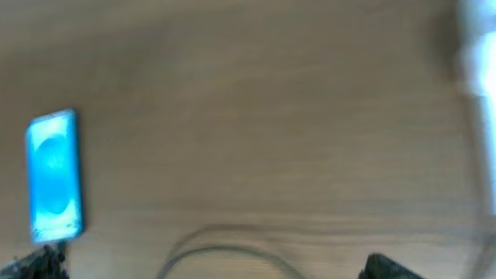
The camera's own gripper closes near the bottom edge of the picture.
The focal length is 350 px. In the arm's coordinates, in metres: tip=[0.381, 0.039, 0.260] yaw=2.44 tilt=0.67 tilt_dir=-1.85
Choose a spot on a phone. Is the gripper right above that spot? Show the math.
Phone: pixel (52, 131)
Where the gripper would land: (297, 222)
Gap right in the image ≈ -0.308 m
Gap up in the image ≈ 0.107 m
Image right, in the arm's axes = (cos(yaw), sin(yaw)) = (cos(2.44), sin(2.44)) = (-0.764, 0.645)
Image up, in the arm's axes = (-sin(yaw), cos(yaw)) = (-0.645, -0.764)
Move = gap right × image right + gap up × image up = -0.308 × (-0.764, 0.645) + 0.107 × (-0.645, -0.764) = (0.166, -0.280) m
New position = tip + move = (0.381, 0.039) + (0.166, -0.280) = (0.547, -0.241) m
Length of the move = √(0.166² + (-0.280)²) = 0.326 m
Lined up (within 0.02 m)? 0.326 ≥ 0.02, so no
